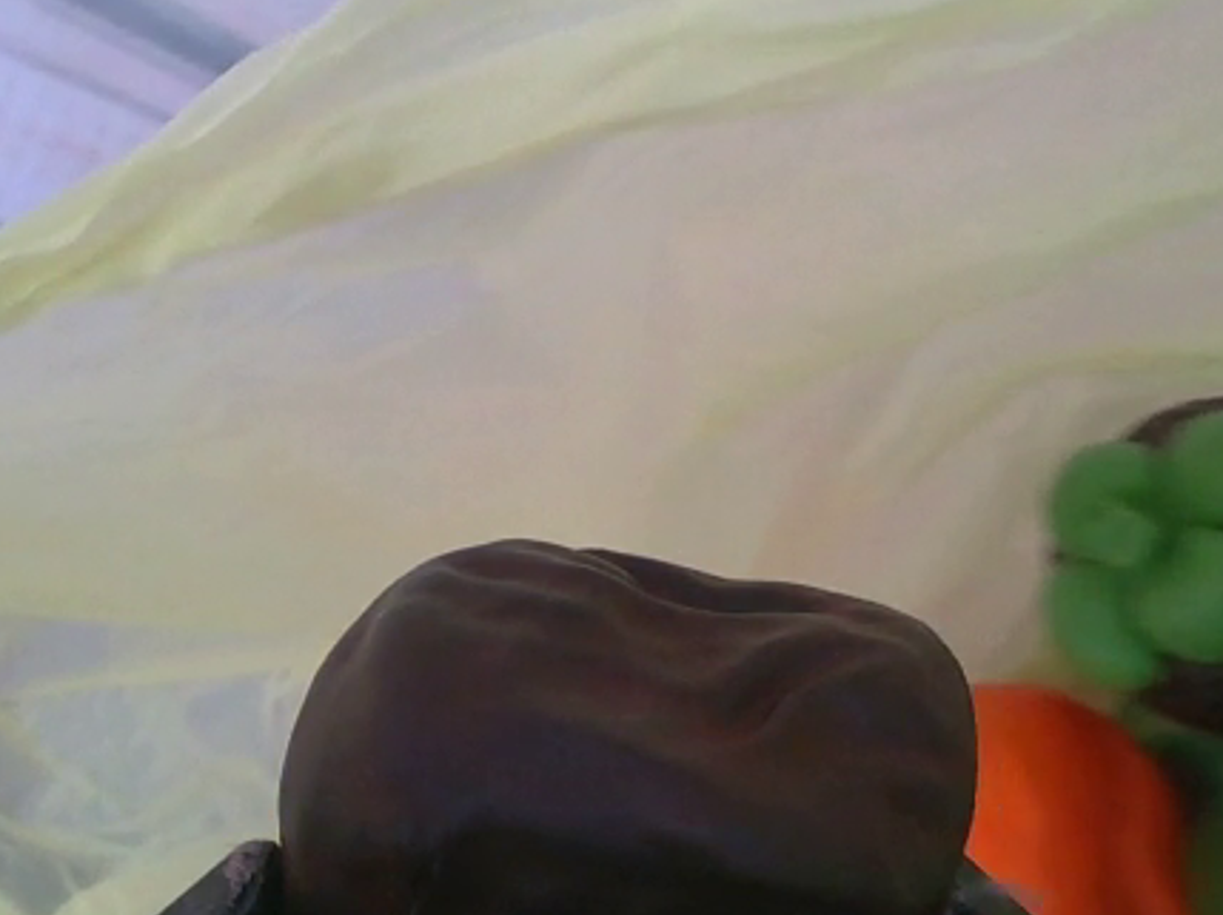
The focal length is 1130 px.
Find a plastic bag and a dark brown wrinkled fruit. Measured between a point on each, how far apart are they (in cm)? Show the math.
Plastic bag: at (1204, 101), depth ≈ 25.7 cm
Dark brown wrinkled fruit: at (628, 816), depth ≈ 7.7 cm
Difference across the image ≈ 18.3 cm
Depth difference = 25.7 − 7.7 = 18.0 cm
Total distance = √(difference across the image² + depth difference²) = √(18.3² + 18.0²) = 25.7 cm
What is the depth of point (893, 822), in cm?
8.0
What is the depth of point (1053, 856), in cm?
19.5
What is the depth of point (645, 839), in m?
0.077
